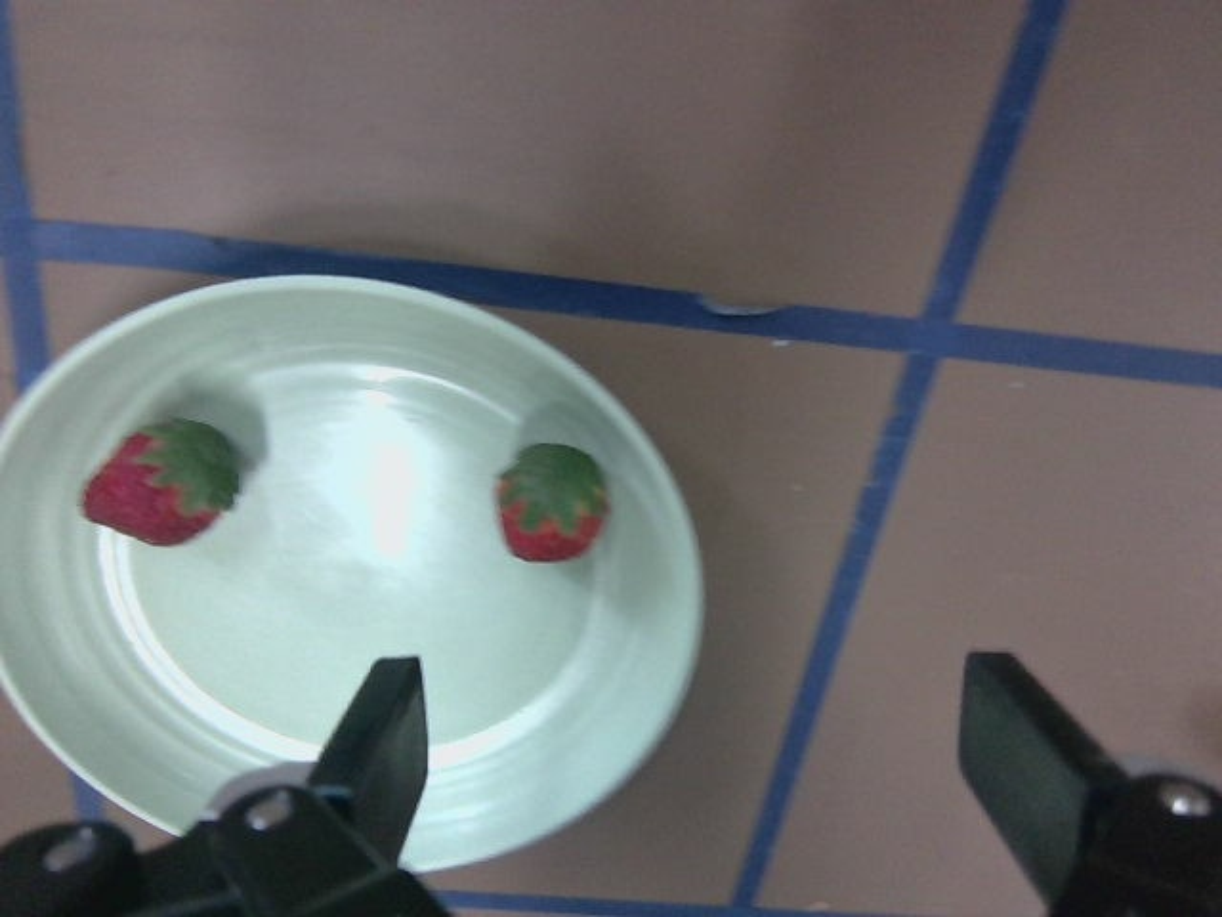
If the image were cropped to keep only x >= width / 2, would the small red strawberry located at (163, 488) be cut out?
=> yes
Which half, top or bottom, does the small red strawberry located at (163, 488) occupy after the frame is given a three-quarter turn anticlockwise?
=> top
